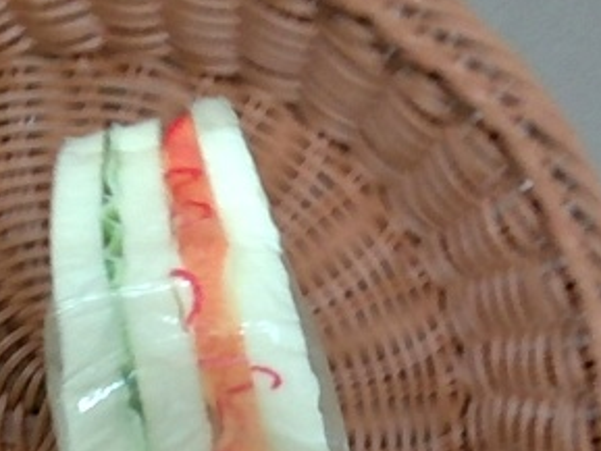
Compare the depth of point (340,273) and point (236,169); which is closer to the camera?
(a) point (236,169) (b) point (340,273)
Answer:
a
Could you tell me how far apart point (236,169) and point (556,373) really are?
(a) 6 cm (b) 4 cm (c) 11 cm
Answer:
c
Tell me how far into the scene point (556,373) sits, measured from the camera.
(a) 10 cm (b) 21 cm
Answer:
b
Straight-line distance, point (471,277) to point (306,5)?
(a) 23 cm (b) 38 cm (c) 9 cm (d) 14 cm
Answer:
c
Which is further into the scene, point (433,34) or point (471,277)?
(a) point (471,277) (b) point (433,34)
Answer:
a
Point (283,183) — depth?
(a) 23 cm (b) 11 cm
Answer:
a
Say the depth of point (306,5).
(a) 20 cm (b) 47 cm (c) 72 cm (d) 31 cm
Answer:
a
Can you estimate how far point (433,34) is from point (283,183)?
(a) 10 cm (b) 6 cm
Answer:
b
